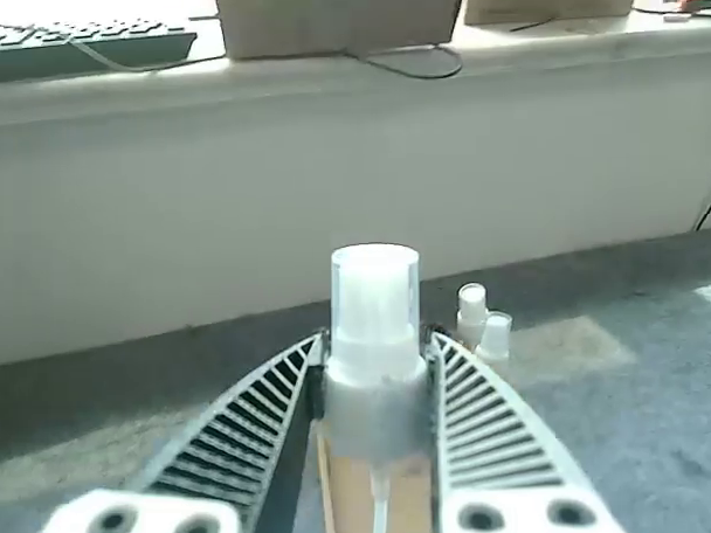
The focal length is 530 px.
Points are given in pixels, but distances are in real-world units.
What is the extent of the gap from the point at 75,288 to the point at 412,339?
0.48 meters

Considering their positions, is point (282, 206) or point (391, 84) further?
point (282, 206)

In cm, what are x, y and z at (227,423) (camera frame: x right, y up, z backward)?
(-2.5, -3.1, -10.3)

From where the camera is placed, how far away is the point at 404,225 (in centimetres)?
58.3

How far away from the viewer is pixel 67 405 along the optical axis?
46.5 cm

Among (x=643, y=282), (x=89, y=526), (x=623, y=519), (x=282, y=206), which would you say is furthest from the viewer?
(x=643, y=282)

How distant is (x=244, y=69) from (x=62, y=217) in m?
0.21

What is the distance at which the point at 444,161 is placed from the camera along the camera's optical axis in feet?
1.81

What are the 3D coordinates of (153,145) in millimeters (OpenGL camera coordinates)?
(-176, 106, -461)

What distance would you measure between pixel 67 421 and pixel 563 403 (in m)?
0.42

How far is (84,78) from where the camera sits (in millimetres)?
404

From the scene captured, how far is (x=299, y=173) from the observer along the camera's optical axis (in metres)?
0.51

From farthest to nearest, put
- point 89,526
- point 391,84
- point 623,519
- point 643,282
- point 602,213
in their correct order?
point 602,213 → point 643,282 → point 391,84 → point 623,519 → point 89,526

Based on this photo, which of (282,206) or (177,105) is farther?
(282,206)

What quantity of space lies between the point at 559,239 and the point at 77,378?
557mm

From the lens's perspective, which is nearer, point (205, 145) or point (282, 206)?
point (205, 145)

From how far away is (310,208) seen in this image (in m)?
0.54

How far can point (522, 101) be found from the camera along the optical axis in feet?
1.77

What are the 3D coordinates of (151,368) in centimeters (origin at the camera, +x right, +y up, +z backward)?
(-19.2, -9.6, -49.5)

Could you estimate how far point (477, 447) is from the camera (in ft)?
0.31

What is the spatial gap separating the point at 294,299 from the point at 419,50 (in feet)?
0.92

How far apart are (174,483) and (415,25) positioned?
42.7 cm

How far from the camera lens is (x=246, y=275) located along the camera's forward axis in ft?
1.84
